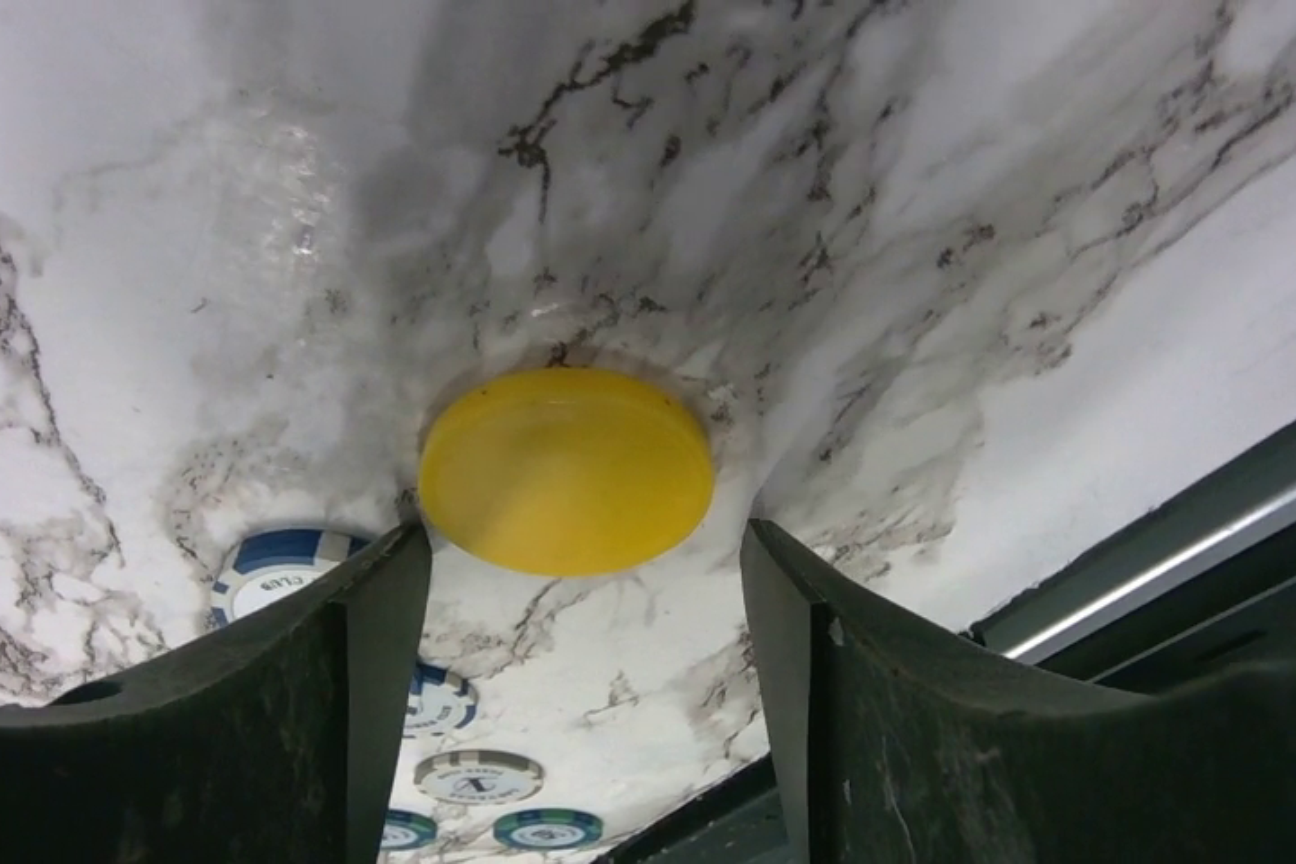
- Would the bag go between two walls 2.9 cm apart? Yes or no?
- This photo doesn't show any bag.
